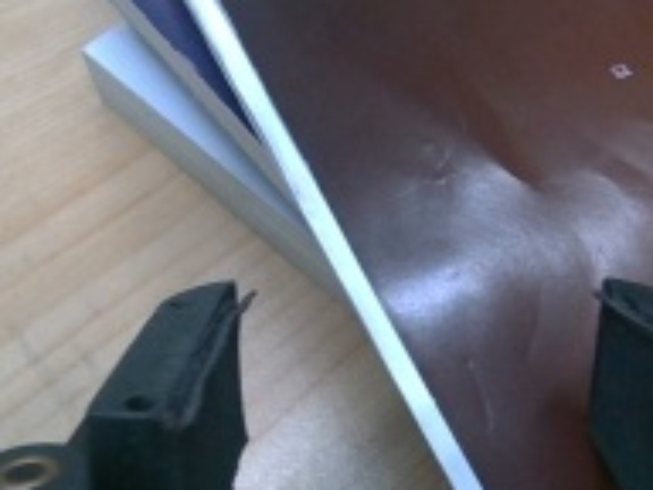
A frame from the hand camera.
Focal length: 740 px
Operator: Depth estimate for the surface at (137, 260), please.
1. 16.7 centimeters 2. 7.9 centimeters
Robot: 1
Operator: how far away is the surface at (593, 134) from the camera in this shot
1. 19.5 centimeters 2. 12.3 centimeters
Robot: 2
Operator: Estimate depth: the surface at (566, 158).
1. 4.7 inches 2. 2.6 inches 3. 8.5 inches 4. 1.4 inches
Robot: 1
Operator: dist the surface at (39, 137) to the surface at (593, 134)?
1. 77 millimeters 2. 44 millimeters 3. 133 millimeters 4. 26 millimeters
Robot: 3
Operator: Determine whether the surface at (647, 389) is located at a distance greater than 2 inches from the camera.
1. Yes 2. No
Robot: 1
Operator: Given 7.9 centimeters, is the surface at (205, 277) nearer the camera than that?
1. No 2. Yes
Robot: 1
